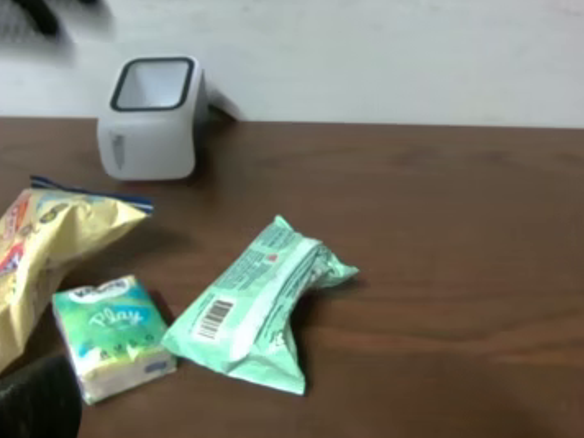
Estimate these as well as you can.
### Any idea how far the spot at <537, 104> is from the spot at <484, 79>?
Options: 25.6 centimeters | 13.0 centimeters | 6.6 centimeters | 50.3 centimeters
6.6 centimeters

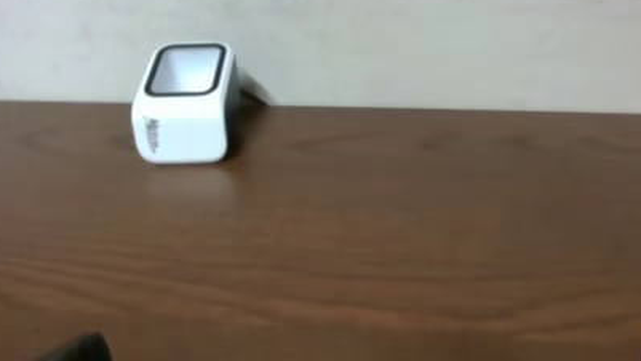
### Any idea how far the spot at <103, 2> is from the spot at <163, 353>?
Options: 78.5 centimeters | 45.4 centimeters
45.4 centimeters

